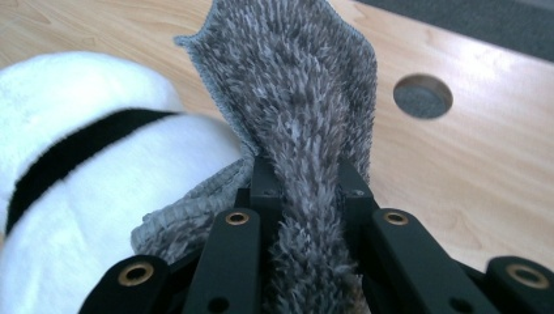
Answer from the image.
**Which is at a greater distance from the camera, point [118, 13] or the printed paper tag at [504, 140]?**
can't see any printed paper tag

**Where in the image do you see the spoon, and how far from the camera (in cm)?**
no spoon in view

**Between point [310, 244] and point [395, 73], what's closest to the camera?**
point [310, 244]

